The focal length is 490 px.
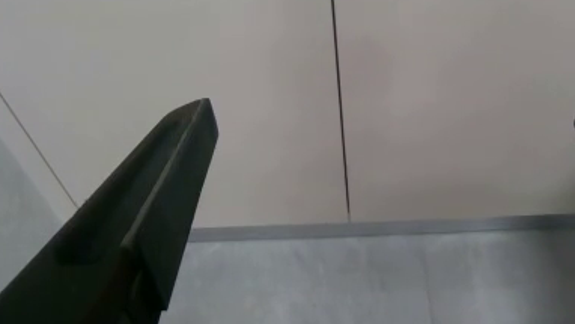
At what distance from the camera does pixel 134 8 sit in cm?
52.3

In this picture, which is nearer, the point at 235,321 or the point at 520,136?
the point at 520,136

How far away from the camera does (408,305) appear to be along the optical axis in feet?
2.611

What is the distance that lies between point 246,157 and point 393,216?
0.251m

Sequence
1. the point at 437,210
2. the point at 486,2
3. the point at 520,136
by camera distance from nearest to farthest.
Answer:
the point at 486,2
the point at 520,136
the point at 437,210

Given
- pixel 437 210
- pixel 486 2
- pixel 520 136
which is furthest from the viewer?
pixel 437 210

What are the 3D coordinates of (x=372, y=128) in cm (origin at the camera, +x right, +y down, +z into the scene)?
(11.0, -4.3, 62.3)

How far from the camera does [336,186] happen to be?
714 mm

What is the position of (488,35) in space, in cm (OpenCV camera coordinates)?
(21.9, -13.8, 50.5)

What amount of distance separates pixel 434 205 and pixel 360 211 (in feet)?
0.372

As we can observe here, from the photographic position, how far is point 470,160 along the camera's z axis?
0.654 meters

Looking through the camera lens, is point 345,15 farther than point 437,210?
No

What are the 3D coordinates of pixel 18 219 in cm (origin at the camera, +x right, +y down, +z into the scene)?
(-35.7, 7.5, 72.6)

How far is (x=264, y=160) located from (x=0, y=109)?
12.62 inches

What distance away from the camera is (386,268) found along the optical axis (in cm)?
85.0

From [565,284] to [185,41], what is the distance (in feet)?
2.293

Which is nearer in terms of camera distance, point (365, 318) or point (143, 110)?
point (143, 110)

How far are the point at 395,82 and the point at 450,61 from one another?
6.9cm

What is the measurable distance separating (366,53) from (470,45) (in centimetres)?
11.6

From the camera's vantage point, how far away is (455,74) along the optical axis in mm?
548

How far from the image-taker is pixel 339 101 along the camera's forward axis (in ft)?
1.946

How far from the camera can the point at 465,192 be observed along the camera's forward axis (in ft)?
2.311

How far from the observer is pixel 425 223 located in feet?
2.858
